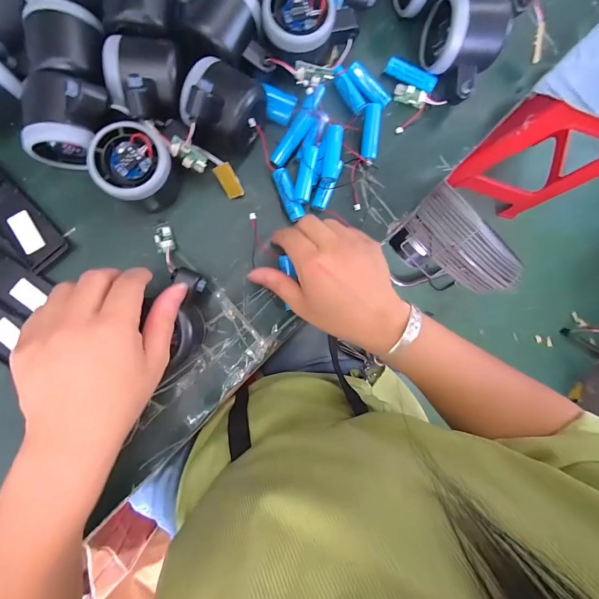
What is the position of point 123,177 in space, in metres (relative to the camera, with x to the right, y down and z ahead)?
(-0.137, -0.095, 0.224)

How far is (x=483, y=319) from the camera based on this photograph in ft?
3.754

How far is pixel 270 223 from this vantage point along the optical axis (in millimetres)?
289

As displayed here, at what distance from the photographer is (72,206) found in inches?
10.32

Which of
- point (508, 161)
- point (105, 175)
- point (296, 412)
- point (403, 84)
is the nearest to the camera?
point (105, 175)

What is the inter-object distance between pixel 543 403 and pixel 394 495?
0.167 metres

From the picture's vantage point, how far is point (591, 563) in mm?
159

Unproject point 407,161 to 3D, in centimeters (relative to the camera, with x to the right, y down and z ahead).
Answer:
(10.5, -13.8, 30.9)

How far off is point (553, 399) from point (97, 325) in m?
0.337

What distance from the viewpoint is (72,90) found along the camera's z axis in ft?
0.638

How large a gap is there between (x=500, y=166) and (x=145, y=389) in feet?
4.617

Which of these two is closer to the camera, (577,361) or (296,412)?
(296,412)

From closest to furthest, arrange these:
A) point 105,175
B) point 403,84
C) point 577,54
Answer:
point 105,175
point 403,84
point 577,54

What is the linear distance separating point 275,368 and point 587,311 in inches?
60.48

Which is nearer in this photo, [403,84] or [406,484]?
[406,484]

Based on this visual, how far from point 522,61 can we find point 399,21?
0.128 metres

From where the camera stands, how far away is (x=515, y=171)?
3.769 ft

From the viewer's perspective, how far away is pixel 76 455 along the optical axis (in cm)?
16.1

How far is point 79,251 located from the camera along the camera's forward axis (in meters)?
0.262

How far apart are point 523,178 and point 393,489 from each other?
1.313m

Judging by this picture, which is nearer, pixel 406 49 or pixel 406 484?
pixel 406 484

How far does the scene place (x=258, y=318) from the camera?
0.287 m

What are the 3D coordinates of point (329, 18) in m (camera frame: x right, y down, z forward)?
(0.023, -0.230, 0.242)
